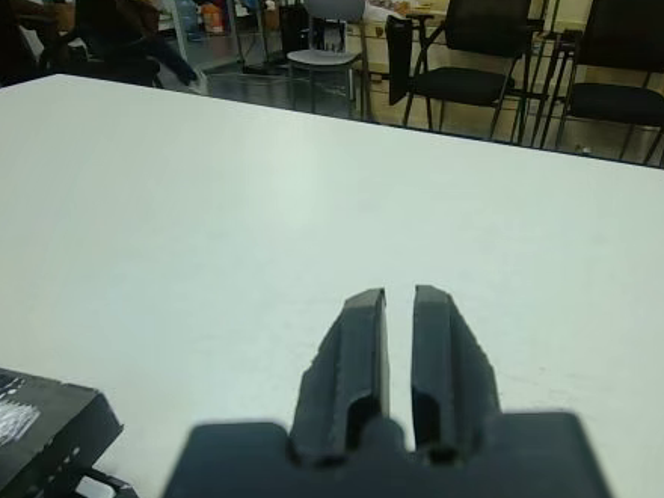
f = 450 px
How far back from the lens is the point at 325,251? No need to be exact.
about 36 centimetres

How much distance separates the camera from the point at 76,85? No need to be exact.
about 82 centimetres

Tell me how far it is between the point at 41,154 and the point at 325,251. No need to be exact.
about 38 centimetres

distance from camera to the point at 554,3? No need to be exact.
about 231 centimetres

